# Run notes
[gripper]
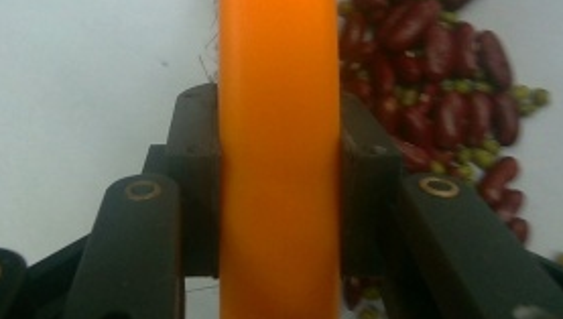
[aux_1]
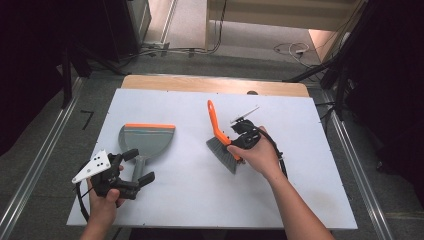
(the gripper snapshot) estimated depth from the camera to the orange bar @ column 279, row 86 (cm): 7.3
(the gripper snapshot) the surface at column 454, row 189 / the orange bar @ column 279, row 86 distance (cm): 3.2
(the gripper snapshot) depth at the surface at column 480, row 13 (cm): 13.1
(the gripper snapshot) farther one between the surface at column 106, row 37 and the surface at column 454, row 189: surface at column 106, row 37
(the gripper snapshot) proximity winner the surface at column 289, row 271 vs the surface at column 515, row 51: surface at column 289, row 271
